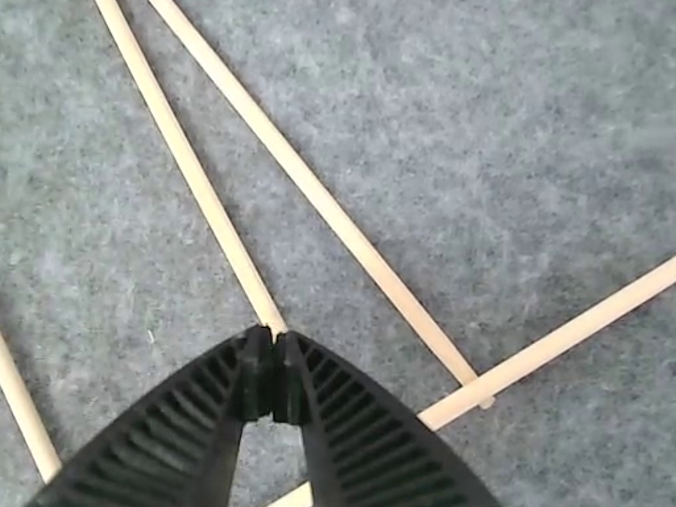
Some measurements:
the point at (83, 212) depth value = 17.3 cm
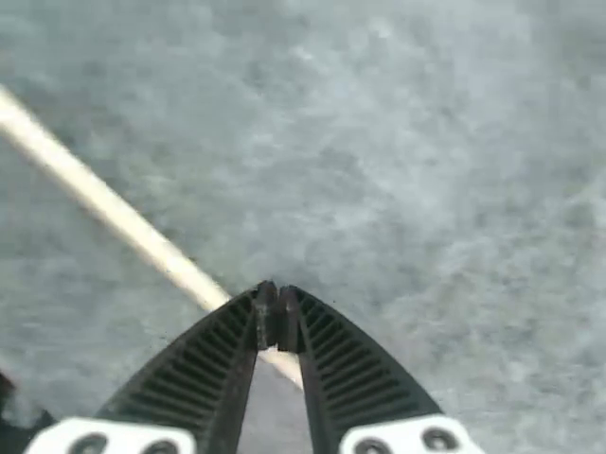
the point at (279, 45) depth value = 9.7 cm
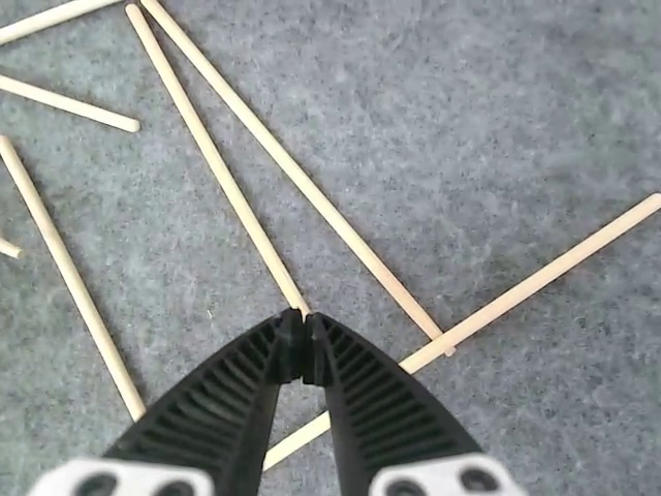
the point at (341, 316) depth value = 18.0 cm
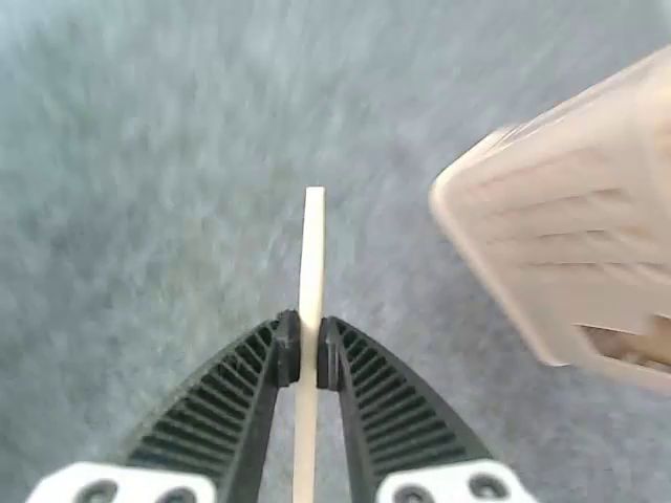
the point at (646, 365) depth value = 21.1 cm
